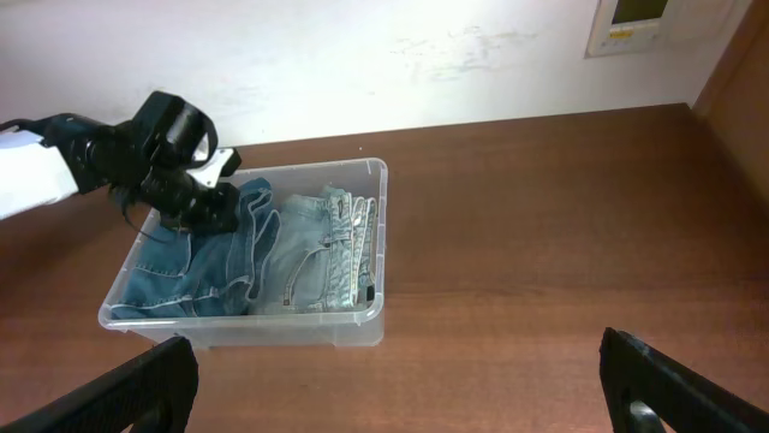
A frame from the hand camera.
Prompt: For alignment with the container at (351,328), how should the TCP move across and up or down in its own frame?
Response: left 4.1 cm, down 27.4 cm

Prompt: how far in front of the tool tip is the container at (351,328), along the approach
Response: 32.8 cm

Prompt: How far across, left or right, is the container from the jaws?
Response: left 4.1 cm

